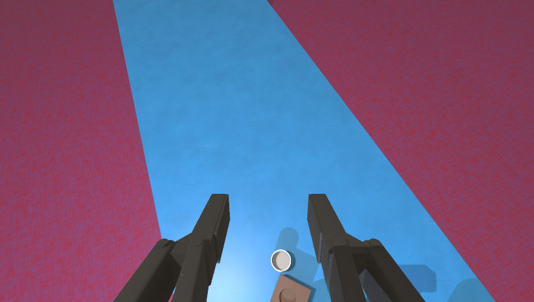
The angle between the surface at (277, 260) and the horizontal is 0°.
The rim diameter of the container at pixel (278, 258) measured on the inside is 3 cm.
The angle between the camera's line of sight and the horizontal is 61°.
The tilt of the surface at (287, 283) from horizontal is 0°.
